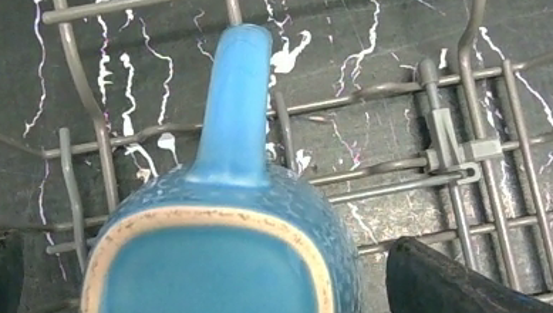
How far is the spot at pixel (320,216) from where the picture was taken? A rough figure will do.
133 mm
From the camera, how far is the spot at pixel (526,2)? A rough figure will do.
255 mm
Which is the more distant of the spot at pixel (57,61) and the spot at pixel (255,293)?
the spot at pixel (57,61)
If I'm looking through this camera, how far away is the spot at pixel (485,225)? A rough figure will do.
239 mm
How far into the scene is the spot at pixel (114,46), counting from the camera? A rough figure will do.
248 mm
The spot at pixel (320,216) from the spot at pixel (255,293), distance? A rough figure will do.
26 mm
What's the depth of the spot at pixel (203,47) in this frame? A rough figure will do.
248 mm
